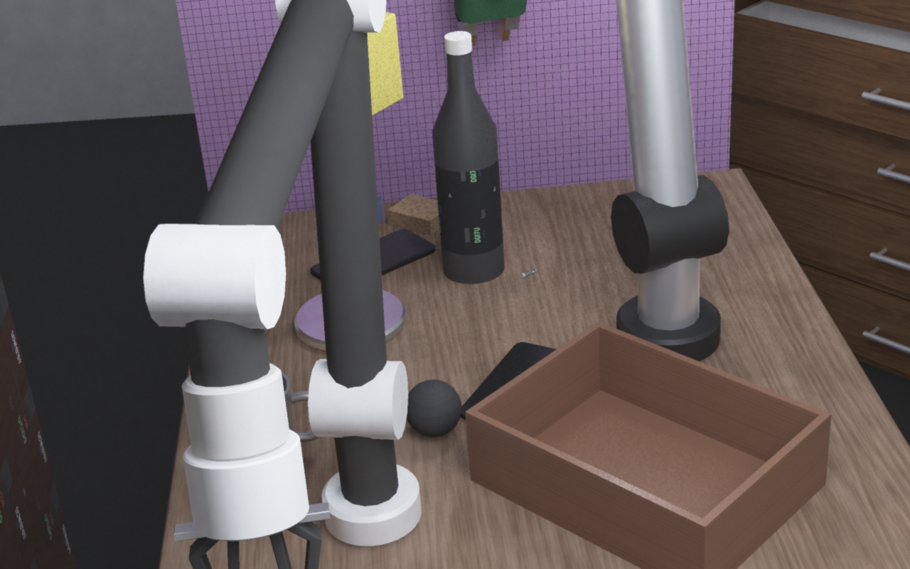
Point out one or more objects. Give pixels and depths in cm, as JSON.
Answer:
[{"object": "box", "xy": [415, 214], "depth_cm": 183.8}, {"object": "bottle", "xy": [467, 173], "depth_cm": 164.2}]

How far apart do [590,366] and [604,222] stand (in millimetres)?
401

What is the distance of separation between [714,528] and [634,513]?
2.94 inches

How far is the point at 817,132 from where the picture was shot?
2.508 metres

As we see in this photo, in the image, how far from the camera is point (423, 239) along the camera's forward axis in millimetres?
1806

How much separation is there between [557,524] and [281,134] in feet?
1.639

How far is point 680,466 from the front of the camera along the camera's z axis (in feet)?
4.516

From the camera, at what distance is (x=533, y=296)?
1.681 metres

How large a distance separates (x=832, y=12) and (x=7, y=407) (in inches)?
58.03

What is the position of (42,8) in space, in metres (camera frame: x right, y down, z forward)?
(-1.098, -0.735, 3.774)

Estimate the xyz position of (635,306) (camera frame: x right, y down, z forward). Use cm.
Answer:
(20.1, 2.5, 157.7)

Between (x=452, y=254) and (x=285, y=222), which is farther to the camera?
(x=285, y=222)

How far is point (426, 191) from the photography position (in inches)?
80.07

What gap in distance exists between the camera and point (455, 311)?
166.3 cm

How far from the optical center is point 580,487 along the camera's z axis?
4.168 ft

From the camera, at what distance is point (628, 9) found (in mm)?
1403

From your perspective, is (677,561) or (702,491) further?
(702,491)

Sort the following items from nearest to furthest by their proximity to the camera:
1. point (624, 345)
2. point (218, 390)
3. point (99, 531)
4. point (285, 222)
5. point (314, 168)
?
point (218, 390) → point (314, 168) → point (624, 345) → point (285, 222) → point (99, 531)
